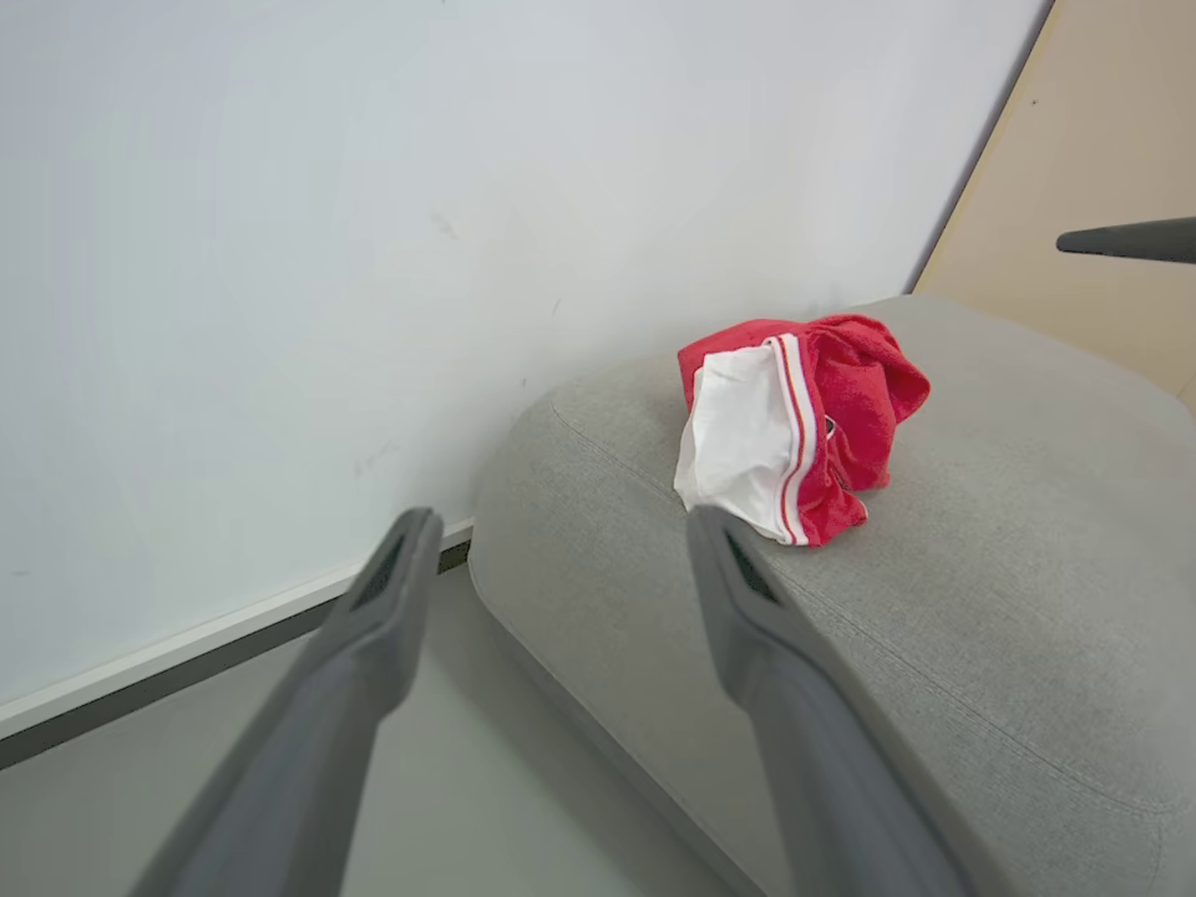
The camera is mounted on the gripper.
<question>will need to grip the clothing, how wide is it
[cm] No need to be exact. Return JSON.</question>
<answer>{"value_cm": 14}</answer>
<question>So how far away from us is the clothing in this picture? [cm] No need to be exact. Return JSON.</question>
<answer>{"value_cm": 41}</answer>
